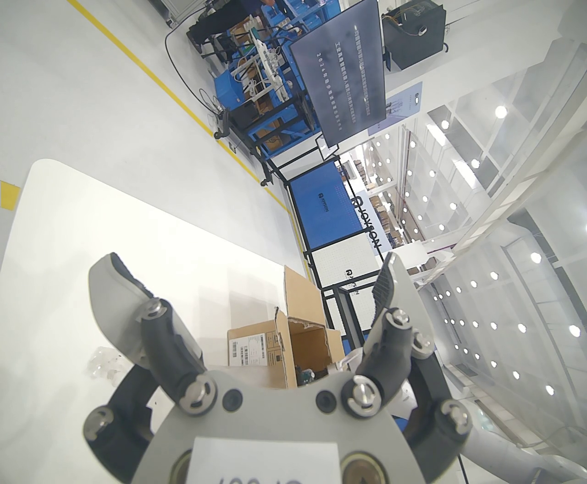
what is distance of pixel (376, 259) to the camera 129.2in
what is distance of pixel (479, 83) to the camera 119.9in
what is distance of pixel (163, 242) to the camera 17.9in
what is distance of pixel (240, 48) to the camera 122.8in
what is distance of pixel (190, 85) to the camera 89.3in
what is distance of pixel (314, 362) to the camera 25.1in
